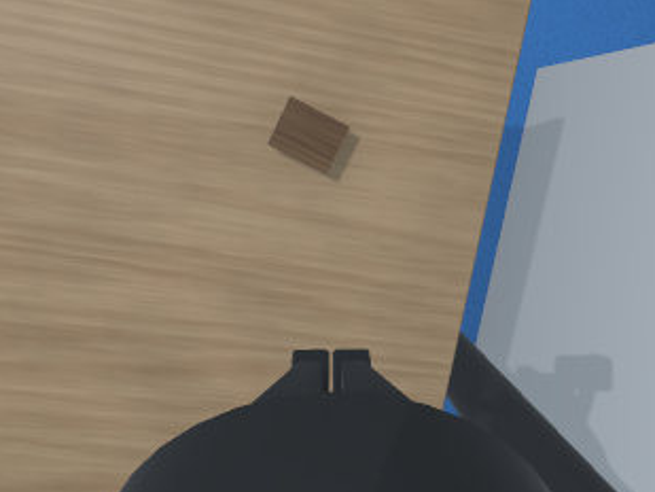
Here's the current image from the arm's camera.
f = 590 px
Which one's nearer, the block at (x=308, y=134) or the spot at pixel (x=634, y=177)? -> the block at (x=308, y=134)
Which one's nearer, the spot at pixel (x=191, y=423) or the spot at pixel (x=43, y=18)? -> the spot at pixel (x=43, y=18)
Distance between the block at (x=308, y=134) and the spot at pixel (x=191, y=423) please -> around 253 mm
